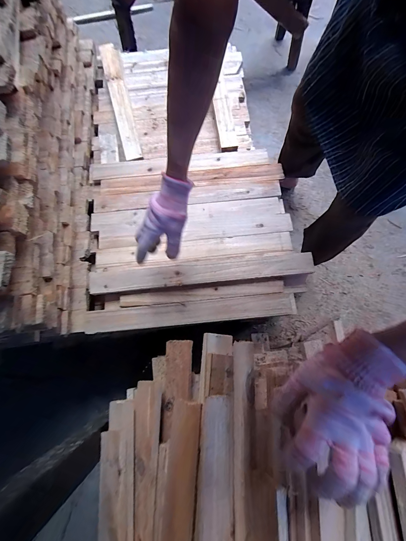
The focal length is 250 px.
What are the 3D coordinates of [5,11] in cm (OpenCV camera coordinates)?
(-38.7, -50.8, 49.9)

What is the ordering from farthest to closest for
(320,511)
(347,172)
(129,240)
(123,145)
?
(123,145), (129,240), (347,172), (320,511)

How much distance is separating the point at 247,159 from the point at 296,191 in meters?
0.419

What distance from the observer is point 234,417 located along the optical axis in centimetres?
37.2

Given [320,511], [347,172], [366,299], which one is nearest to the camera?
[320,511]

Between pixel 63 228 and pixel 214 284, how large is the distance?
1.267 feet

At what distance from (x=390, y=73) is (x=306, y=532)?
2.208 ft

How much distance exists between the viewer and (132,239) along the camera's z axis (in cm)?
66.3

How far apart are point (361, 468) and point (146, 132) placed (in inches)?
36.09

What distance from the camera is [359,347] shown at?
0.909 feet

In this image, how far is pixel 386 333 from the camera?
27.1 centimetres

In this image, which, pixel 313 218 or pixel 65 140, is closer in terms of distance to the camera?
pixel 65 140

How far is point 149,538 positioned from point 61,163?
2.495ft

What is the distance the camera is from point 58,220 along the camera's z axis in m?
0.590

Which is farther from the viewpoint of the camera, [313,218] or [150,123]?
[313,218]

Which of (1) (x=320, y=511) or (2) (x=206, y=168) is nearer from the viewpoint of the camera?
(1) (x=320, y=511)

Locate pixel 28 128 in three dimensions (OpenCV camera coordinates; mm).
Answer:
(-336, -273, 490)

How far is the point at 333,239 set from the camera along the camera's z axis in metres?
0.587

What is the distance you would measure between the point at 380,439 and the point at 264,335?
0.436m

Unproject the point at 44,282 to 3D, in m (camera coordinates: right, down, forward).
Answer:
(-0.316, 0.025, 0.509)

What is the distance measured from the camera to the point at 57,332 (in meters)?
0.555

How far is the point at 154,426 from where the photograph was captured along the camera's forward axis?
1.445 feet

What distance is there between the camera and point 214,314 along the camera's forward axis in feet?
1.989
